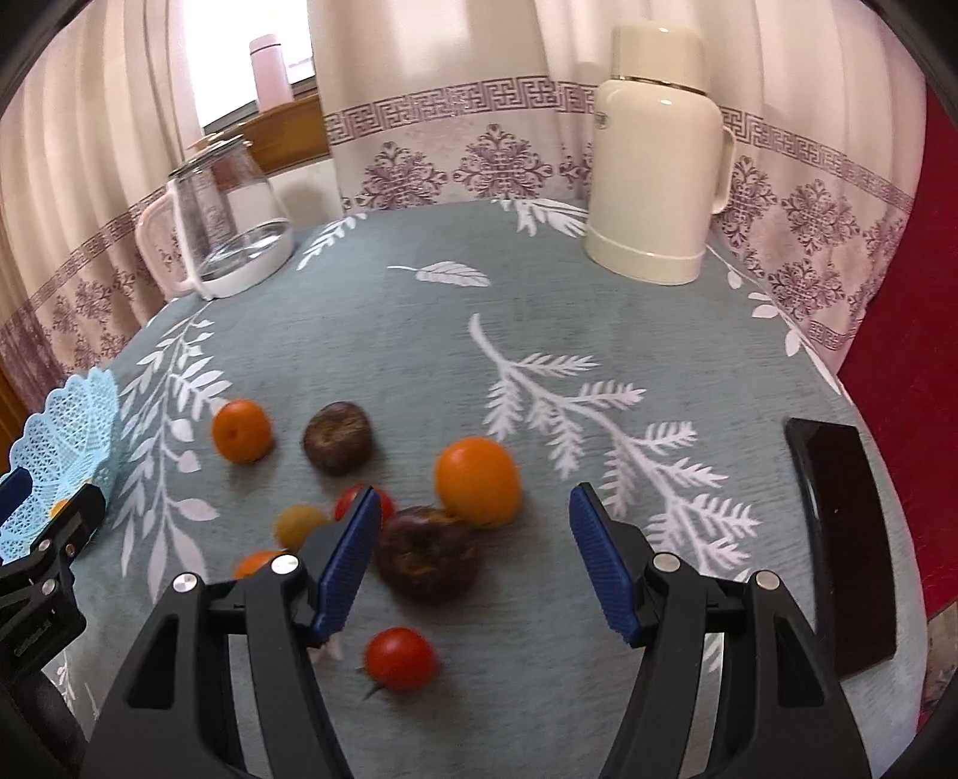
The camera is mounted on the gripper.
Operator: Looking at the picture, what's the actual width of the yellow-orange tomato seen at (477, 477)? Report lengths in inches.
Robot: 1.5
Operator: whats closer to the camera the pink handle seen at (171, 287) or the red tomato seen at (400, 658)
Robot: red tomato
